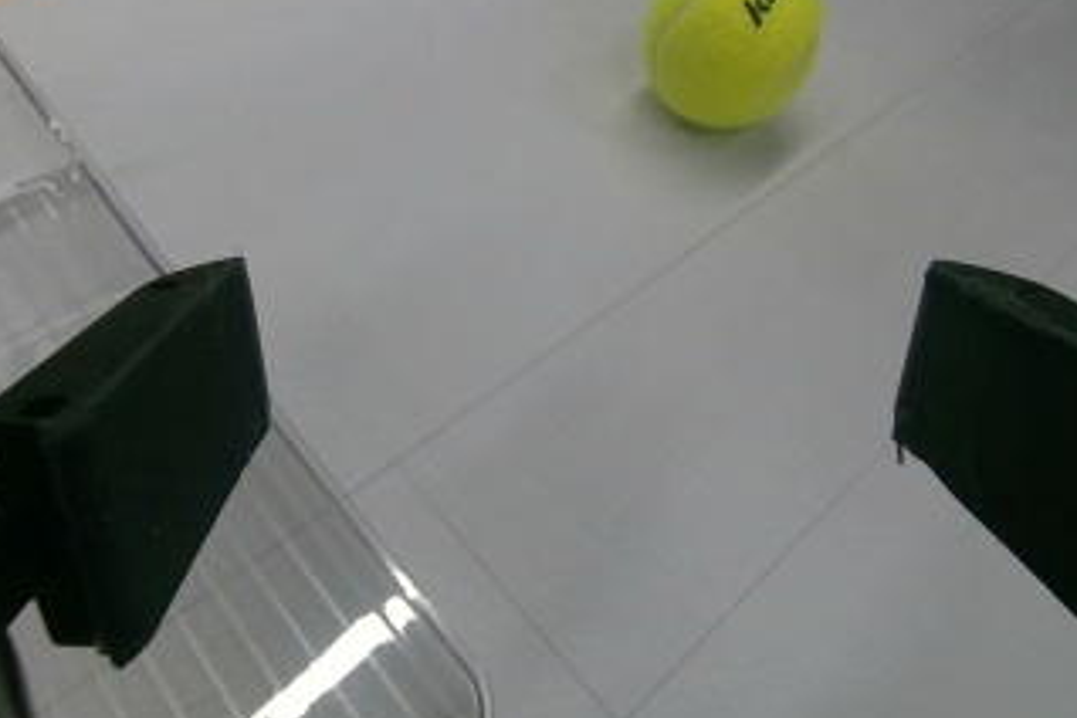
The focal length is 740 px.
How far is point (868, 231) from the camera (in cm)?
27.5
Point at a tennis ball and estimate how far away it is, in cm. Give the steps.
Location: (736, 8)
Edge pixels: (645, 40), (817, 40)
Span in pixels = 817 − 645 = 172 px
True span ≈ 6.1 cm
Distance = focal length × true span ÷ span in pixels = 740 × 6.1 ÷ 172 = 26.2 cm
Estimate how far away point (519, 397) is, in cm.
22.7
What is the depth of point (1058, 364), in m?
0.072
